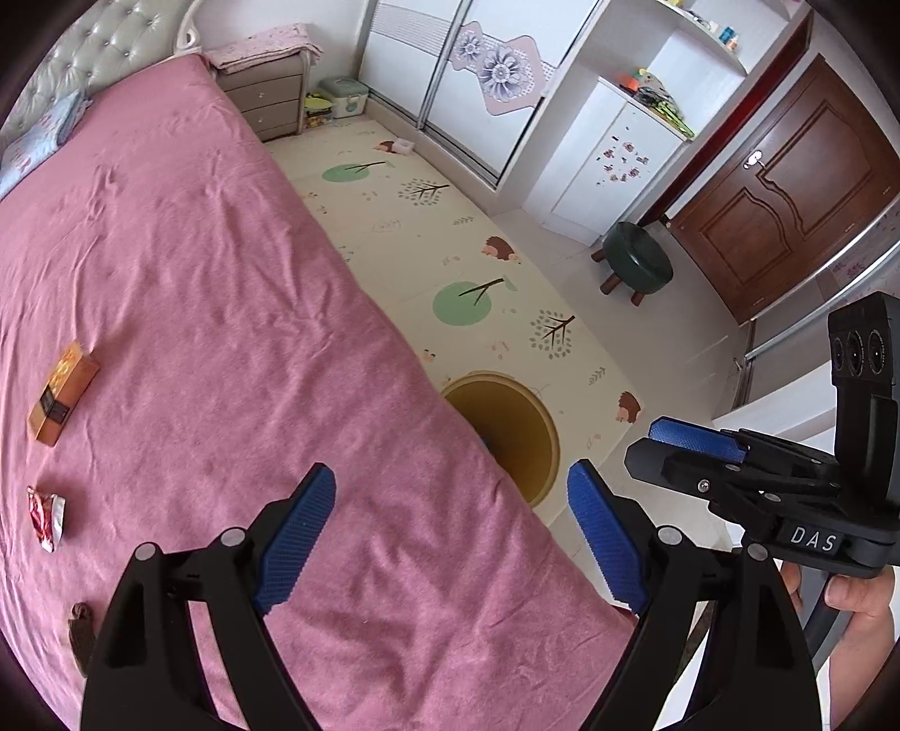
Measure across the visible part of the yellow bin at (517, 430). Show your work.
Physical size ≈ 27.0 cm
Opposite edges: (471, 372), (555, 478)
Size in pixels = √((555 − 471)² + (478 − 372)²) = 135 px
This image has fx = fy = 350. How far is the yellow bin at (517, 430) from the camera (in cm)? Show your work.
Distance = focal length × physical size ÷ size in pixels = 350 × 27.0 ÷ 135 = 70.0 cm
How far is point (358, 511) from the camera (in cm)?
28.6
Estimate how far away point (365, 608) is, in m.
0.249
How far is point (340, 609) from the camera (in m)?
0.240
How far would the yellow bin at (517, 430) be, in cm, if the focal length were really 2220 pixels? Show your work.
Distance = focal length × physical size ÷ size in pixels = 2220 × 27.0 ÷ 135 = 444.0 cm
